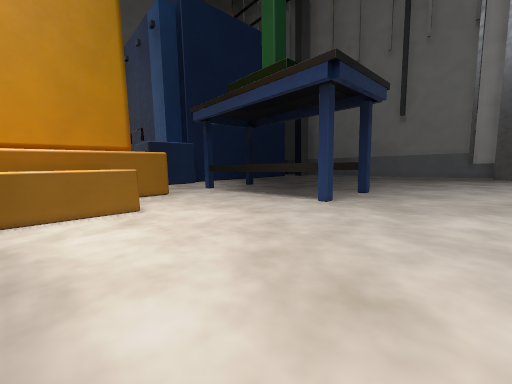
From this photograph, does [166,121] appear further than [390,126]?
No

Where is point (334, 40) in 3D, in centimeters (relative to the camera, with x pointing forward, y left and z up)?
(465.0, -158.1, 305.2)

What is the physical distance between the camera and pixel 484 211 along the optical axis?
105.6 cm

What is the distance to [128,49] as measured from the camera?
4095 mm

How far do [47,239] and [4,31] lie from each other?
1.510 meters

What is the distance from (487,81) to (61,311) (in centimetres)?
458.0

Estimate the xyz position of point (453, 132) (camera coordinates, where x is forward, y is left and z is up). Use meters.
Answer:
(3.443, -2.946, 0.887)

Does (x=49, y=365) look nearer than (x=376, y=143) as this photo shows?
Yes

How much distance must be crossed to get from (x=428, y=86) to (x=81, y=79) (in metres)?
4.485

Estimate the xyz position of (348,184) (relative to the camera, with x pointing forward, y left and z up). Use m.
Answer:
(2.576, -1.032, 0.084)

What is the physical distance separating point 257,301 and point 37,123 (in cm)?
190.9

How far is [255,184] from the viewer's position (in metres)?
2.817

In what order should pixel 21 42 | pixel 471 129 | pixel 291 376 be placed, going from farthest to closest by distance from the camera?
pixel 471 129 → pixel 21 42 → pixel 291 376

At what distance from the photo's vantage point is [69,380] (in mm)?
250

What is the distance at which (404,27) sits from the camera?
11.885ft

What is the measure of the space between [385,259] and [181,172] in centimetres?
286.6

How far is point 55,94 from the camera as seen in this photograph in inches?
60.91

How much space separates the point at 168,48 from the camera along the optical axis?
3153mm

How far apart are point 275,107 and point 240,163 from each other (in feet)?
6.195

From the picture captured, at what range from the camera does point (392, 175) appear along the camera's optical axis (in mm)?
3972

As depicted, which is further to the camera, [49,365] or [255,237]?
[255,237]

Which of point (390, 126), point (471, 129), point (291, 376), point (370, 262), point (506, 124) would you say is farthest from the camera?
point (390, 126)

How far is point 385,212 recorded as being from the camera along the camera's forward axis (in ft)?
3.525
